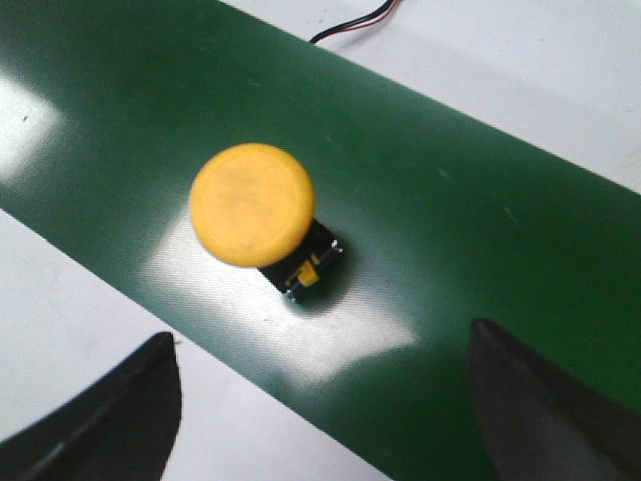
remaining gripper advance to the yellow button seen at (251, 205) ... 1.4 inches.
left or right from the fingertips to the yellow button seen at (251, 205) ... Left.
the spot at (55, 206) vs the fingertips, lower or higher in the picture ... Higher.
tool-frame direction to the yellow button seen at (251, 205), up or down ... Up.
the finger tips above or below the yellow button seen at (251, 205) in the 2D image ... Below.
